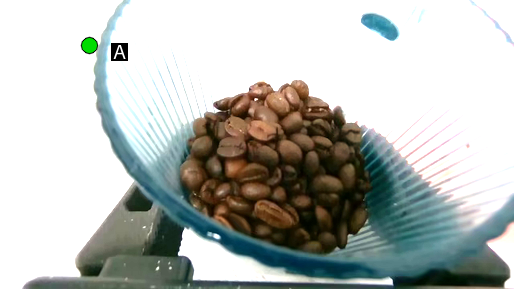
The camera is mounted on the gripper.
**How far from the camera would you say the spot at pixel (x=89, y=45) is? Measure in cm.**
37

